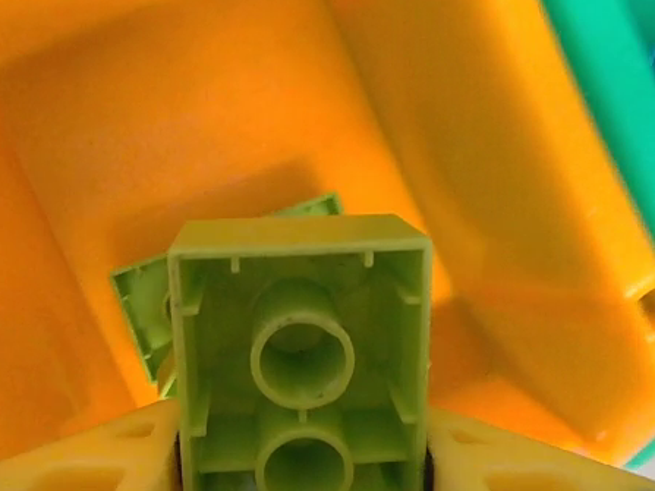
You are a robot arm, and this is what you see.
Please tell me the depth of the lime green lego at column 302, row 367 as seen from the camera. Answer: about 3.2 in
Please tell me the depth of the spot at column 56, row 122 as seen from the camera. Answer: about 6.0 in
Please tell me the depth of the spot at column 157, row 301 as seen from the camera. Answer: about 5.8 in
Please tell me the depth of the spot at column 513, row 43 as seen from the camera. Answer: about 3.9 in
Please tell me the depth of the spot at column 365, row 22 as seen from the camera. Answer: about 5.7 in
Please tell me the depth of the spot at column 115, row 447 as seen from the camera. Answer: about 2.9 in
